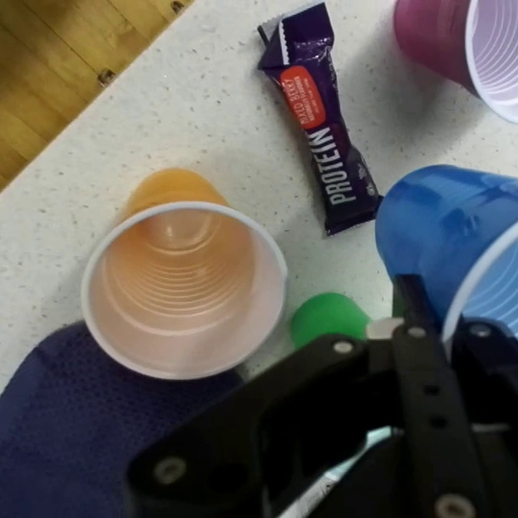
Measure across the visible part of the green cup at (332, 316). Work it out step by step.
Actual span ≈ 5.8 cm
Opposite edges: (290, 323), (365, 312)
Span in the image = sqrt((365 - 290)^2 + (323 - 312)^2) = 76 px
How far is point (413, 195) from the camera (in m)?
0.203
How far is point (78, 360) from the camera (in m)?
0.329
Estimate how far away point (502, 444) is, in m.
0.094
